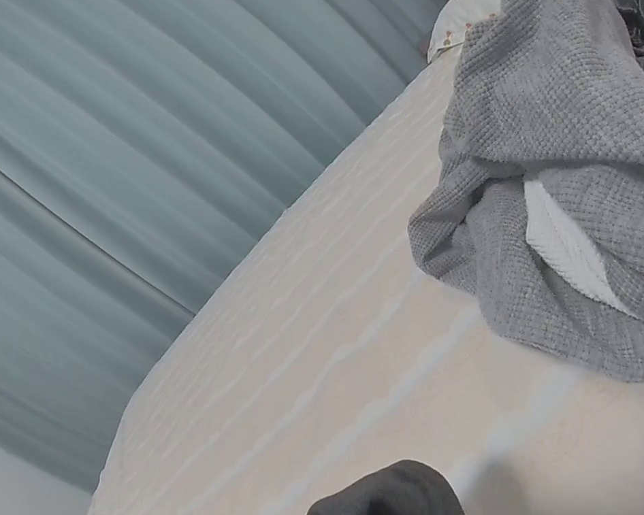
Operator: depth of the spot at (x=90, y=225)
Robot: 122.8 cm.
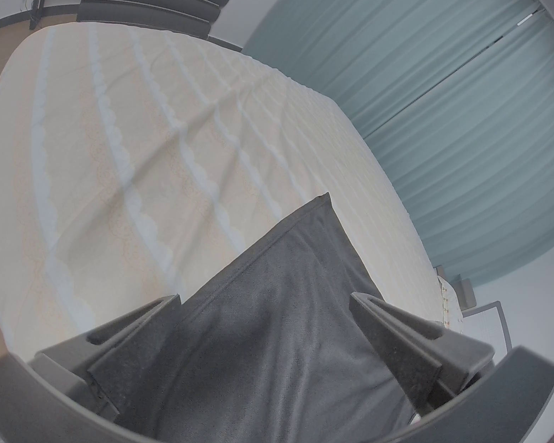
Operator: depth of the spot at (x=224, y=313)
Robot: 14.6 cm.
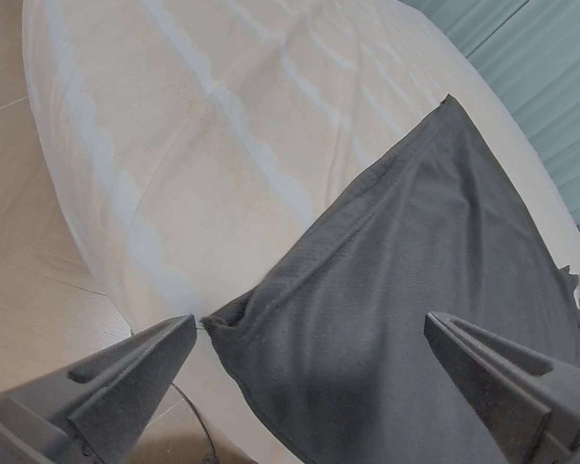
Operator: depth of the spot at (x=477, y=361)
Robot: 5.7 cm.
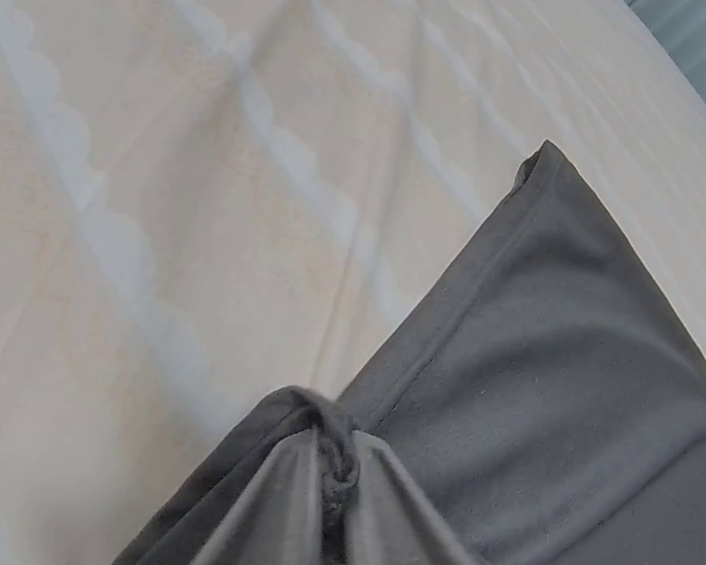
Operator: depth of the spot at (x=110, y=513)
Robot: 9.4 cm.
